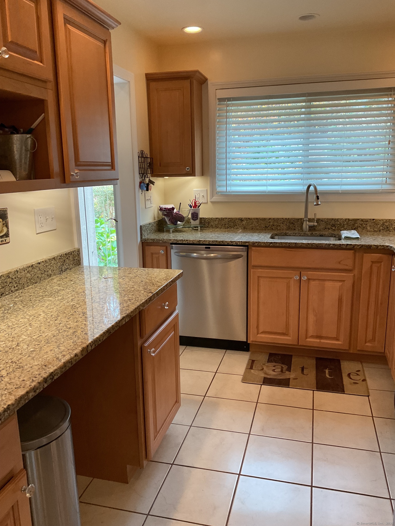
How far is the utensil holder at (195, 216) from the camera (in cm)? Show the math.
Opposite edges: (195, 208), (195, 226)
Real size ~ 15.0 cm
Size in the image = 226 - 208 = 18 px
Focal length ~ 440 px
Distance = focal length * real size / size in the image = 440 * 15.0 / 18 = 366.7 cm
